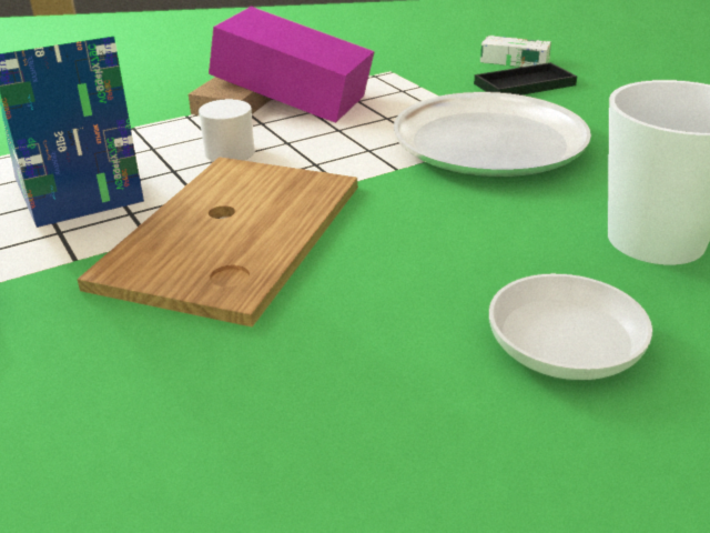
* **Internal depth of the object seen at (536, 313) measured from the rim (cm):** 1.3
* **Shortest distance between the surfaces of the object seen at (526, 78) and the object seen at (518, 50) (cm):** 0.7
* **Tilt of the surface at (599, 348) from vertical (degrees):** 90
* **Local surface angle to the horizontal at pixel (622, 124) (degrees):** 82
